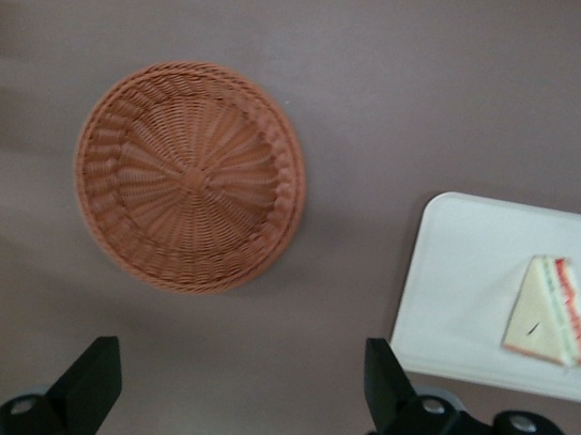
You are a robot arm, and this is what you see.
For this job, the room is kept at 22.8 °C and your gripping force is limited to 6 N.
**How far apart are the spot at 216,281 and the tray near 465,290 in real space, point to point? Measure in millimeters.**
348

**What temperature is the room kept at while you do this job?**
22.8 °C

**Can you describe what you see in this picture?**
A round reddish-brown woven basket sits empty on a grey surface, with a white tray holding a wedge-shaped sandwich to the right and black gripper fingers at the bottom edge.

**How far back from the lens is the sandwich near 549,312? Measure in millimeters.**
597

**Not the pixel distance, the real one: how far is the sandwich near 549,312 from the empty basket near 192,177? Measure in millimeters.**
533

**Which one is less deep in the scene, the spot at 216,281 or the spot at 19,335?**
spot at 216,281

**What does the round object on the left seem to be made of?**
Woven wicker or a similar material

